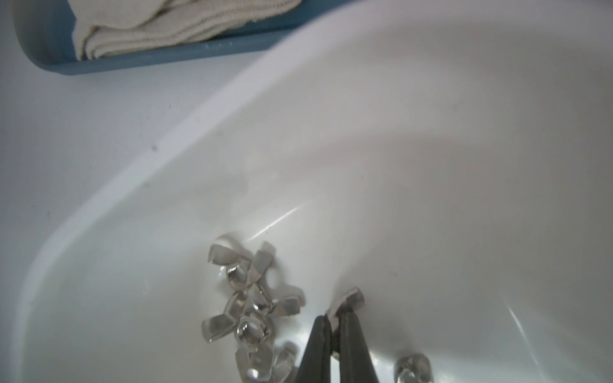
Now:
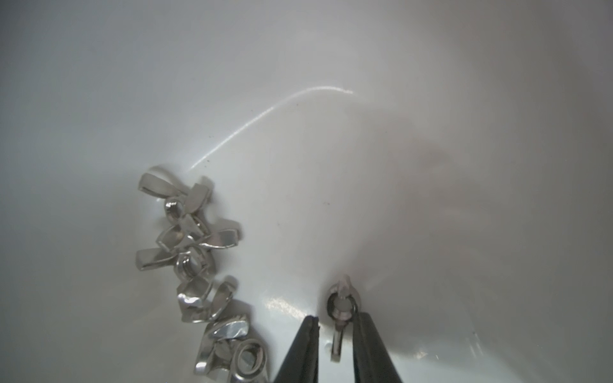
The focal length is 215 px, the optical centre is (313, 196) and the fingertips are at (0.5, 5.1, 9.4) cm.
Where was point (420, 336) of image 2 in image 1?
out of view
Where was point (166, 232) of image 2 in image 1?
[231, 301]
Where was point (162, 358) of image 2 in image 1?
out of view
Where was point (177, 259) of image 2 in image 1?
[237, 325]
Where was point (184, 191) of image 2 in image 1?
[247, 257]
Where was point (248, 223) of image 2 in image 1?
[309, 289]
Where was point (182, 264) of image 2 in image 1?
[242, 330]
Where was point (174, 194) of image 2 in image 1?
[236, 260]
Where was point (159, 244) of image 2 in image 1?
[225, 314]
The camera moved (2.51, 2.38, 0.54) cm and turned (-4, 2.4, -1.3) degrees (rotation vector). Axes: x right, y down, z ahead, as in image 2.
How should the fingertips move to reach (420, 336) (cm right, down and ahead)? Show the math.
Same point in image 1: out of view, so can't triangulate
Depth by eye ≈ 9.6 cm
Right of the camera ≈ 4.7 cm
Down from the camera ≈ 5.8 cm
From the fingertips = (right, down, depth) - fingertips = (4.7, 5.8, 9.6) - (0.5, 5.1, 9.4) = (4.2, 0.7, 0.2) cm
Between the fingers? maybe
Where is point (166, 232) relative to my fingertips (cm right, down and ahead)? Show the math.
Same point in image 1: (231, 301)
Lens distortion: small
Without the rotation = (231, 301) rotated by (4, -2.4, 1.3) degrees = (221, 283)
Parallax in x = 221 - 166 = 55 px
Pixels from centre = 221 - 313 = -92 px
Depth = (focal length × move right - pixels from centre × move ahead) / parallax = (215 × 2.51 - (-92) × 0.54) / 55 = (539.65 - (-49.68)) / 55 = 589.33 / 55 = 10.7 cm
Right of the camera ≈ -7.4 cm
Down from the camera ≈ 1.6 cm
From the fingertips = (right, down, depth) - fingertips = (-7.4, 1.6, 10.7) - (0.5, 5.1, 9.4) = (-7.9, -3.5, 1.3) cm
Between the fingers? no
